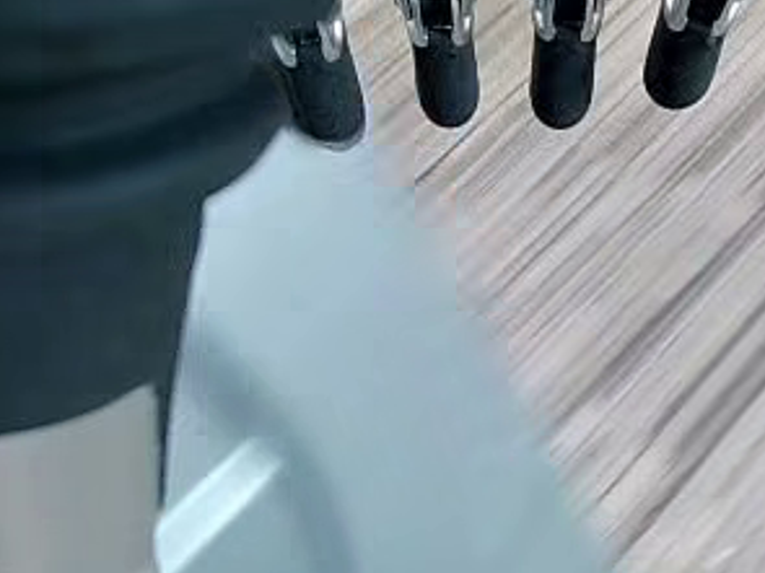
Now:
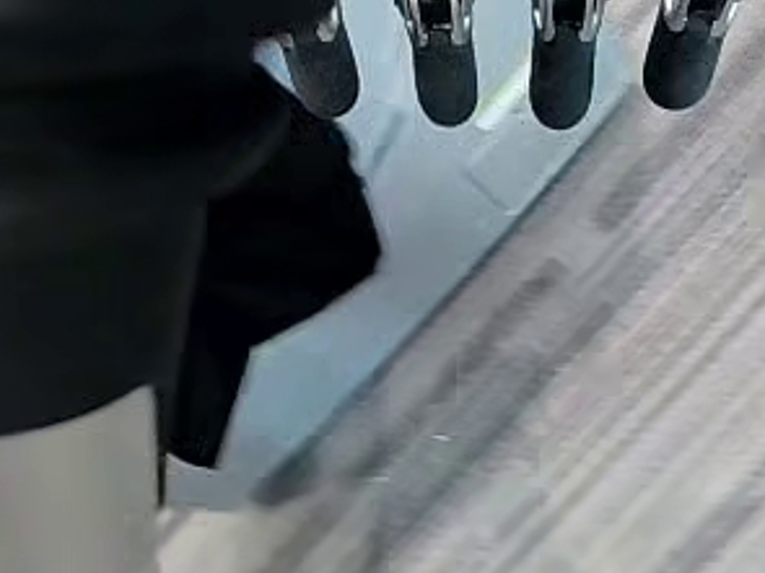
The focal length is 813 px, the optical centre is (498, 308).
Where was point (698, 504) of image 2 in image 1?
out of view
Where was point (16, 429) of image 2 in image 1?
on the gripper
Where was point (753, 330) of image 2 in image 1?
out of view
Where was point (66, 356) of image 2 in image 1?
on the gripper
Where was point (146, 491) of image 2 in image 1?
on the gripper
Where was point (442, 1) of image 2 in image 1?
on the gripper
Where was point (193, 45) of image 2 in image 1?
on the gripper
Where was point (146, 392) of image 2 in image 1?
on the gripper
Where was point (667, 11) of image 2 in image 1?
on the gripper
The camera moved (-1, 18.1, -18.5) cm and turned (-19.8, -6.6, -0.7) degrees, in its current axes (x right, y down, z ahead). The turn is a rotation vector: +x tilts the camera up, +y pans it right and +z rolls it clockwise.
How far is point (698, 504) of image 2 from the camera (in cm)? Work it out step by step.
Match in image 1: out of view, so can't triangulate
Depth ≈ 57.5 cm
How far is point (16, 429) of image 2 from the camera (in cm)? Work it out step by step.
Match in image 1: it moves with the camera, so can't triangulate
Depth ≈ 6.4 cm
